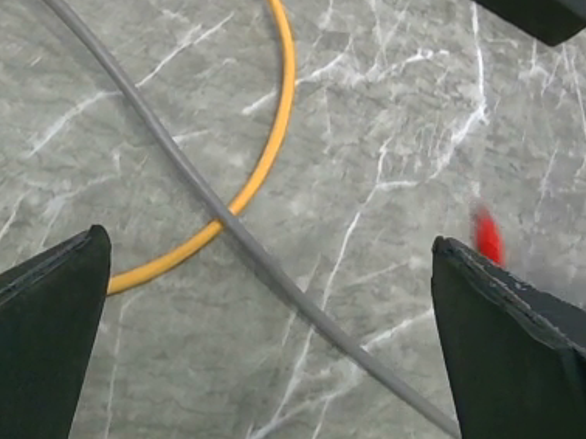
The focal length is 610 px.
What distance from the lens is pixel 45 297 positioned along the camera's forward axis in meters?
0.114

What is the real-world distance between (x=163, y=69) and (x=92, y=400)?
0.484ft

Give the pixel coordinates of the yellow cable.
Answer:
(286, 45)

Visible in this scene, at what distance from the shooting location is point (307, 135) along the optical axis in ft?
1.028

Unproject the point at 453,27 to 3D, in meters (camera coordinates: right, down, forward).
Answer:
(0.109, -0.131, 0.404)

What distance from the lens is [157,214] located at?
0.851 feet

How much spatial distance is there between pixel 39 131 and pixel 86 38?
49mm

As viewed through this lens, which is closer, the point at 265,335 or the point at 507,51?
the point at 265,335

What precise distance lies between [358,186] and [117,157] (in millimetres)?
127

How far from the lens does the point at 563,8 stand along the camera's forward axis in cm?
42.0

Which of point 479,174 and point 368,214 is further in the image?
point 479,174

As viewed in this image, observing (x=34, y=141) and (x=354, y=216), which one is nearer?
(x=34, y=141)

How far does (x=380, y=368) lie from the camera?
0.970 ft

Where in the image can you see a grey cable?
[196, 182]

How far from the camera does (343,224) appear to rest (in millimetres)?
309

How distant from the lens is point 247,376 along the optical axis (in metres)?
0.260

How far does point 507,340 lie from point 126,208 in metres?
0.188

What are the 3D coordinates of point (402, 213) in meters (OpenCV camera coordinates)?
(0.059, -0.004, 0.331)

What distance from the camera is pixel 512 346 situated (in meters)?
0.097
